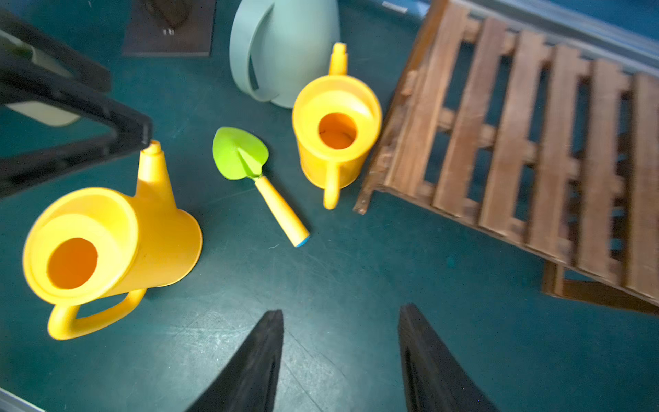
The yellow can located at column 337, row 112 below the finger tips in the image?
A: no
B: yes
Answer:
A
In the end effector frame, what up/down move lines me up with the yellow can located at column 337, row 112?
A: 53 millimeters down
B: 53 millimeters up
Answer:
B
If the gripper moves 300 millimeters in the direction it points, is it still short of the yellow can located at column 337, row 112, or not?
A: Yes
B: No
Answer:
B
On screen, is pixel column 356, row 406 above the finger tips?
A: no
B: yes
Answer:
A
